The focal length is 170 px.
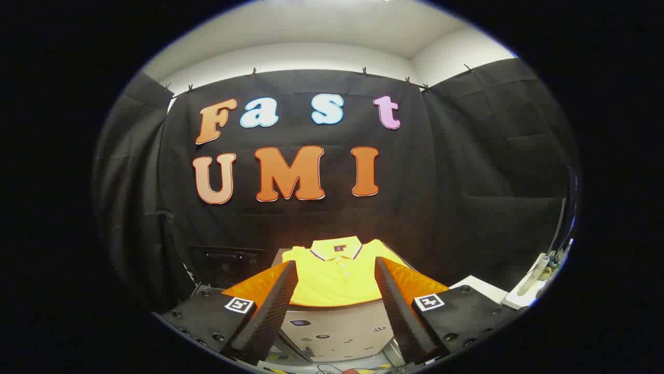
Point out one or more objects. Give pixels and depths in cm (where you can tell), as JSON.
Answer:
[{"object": "washing machine", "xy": [337, 327]}, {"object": "folded yellow polo shirt", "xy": [337, 277], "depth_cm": 39.5}]

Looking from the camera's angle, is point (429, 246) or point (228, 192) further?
point (429, 246)

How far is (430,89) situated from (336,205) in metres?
1.353

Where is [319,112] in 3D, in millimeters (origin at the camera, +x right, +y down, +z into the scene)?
(-103, -530, 920)

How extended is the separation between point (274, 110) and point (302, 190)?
0.591 meters

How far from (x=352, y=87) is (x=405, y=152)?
25.80 inches

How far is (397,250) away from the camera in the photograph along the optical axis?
3.359 ft

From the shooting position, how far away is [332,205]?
3.064ft

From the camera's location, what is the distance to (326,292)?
1.102 ft

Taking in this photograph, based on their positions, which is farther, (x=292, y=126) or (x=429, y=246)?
(x=429, y=246)

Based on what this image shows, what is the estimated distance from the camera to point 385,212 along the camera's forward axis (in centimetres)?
100.3

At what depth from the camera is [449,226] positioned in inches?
38.62

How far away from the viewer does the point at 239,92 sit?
793mm

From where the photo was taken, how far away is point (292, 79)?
0.873m

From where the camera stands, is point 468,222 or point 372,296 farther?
point 468,222

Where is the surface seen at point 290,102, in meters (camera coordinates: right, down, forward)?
(-0.289, -0.617, 0.877)

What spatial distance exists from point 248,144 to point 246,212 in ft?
1.438

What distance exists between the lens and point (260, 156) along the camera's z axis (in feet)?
2.769
